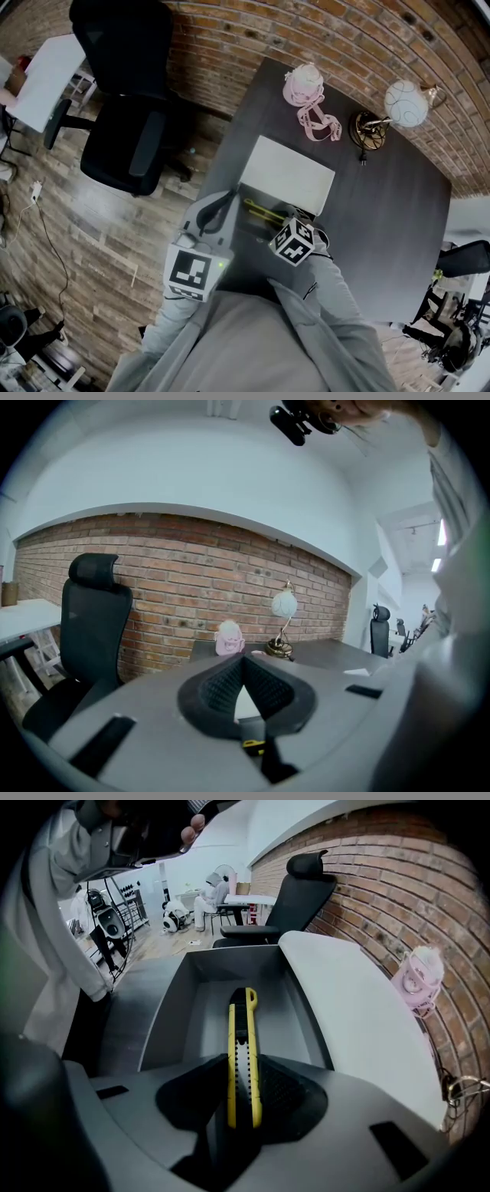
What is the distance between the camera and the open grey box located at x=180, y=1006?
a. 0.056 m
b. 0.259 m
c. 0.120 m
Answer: c
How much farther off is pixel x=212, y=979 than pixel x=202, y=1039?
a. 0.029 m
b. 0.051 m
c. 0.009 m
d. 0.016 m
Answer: b
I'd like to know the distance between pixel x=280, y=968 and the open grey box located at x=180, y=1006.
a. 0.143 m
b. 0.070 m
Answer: a
